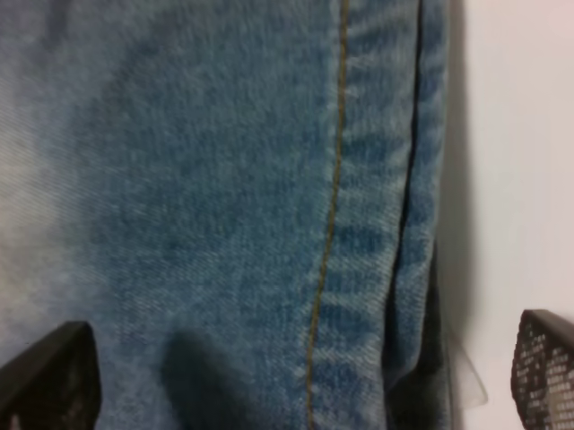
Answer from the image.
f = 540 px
Of the point at <4, 346> and the point at <243, 305>, the more remote from the camera is the point at <4, 346>.
The nearer to the camera, of the point at <111, 239> and the point at <343, 406>, is the point at <343, 406>.
The distance between the lens and the shorts @ <225, 206> is 15 centimeters.
The 3D distance between the point at <343, 406> and the point at <4, 346> comes to 11 centimeters.
Looking through the camera, the point at <415, 315> is about 13 centimeters away.
